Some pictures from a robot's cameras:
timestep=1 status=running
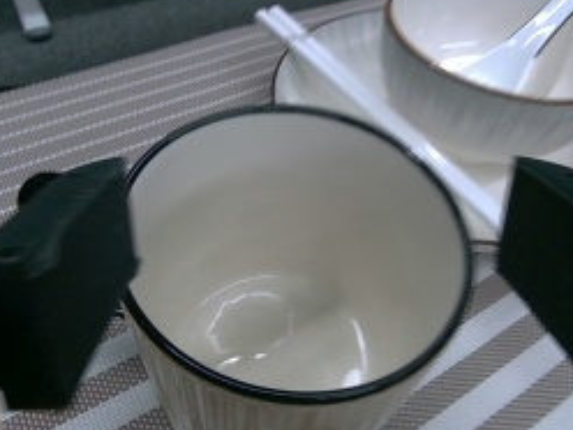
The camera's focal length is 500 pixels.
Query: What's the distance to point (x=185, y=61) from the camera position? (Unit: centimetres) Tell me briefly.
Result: The depth is 32.1 centimeters.
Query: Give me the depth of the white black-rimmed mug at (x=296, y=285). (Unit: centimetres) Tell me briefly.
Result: Roughly 20.8 centimeters from the viewpoint.
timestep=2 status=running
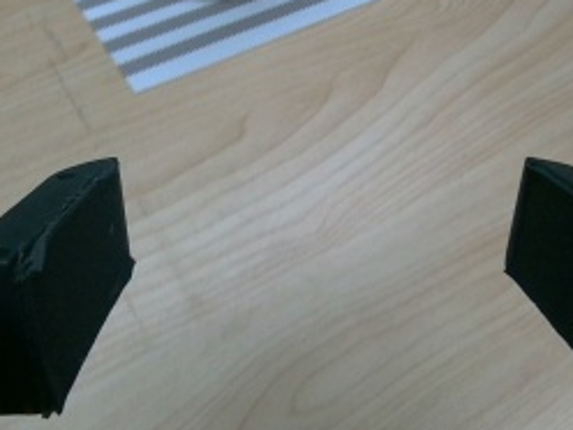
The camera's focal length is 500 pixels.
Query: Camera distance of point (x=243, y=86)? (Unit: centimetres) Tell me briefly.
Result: The camera is 26.0 centimeters from point (x=243, y=86).
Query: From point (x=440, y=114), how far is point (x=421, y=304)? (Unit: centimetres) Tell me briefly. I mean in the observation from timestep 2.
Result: About 10.5 centimeters.
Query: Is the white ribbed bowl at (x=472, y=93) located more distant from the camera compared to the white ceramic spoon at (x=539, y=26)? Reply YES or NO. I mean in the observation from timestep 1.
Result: NO.
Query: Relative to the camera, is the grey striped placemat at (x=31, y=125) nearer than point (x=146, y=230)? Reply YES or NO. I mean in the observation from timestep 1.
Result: NO.
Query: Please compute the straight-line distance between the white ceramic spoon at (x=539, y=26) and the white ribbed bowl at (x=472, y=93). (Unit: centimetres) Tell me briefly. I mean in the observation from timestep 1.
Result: I'd say 8.9 centimeters.
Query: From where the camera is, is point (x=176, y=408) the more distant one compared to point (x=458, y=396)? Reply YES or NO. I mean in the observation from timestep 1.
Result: NO.
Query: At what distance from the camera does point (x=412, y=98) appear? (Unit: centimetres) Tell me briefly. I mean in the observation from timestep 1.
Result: The camera is 22.7 centimeters from point (x=412, y=98).
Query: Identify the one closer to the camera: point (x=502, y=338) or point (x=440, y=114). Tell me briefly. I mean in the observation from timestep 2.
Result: I'd say point (x=502, y=338).
